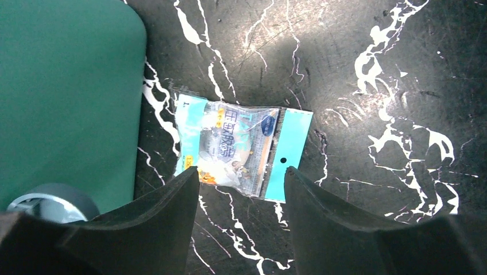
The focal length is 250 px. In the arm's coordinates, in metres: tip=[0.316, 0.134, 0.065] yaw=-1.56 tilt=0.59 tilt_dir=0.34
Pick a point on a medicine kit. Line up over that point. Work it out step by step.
Medicine kit: pixel (69, 86)
Where the gripper would land: (252, 148)
Offset right in the image ≈ -0.078 m
Offset up in the image ≈ 0.053 m
Image right, in the arm's axes = (cos(yaw), sin(yaw)) = (cos(-1.56), sin(-1.56)) = (0.011, -1.000)
Image up, in the arm's axes = (-sin(yaw), cos(yaw)) = (1.000, 0.011)
Move = offset right × image right + offset up × image up = -0.078 × (0.011, -1.000) + 0.053 × (1.000, 0.011) = (0.052, 0.079) m
Target = tip + move = (0.316, 0.134) + (0.052, 0.079) = (0.368, 0.213) m
Distance to move = √(0.052² + 0.079²) = 0.095 m
Lined up before moving (within 0.02 m)? 0.095 ≥ 0.02, so no
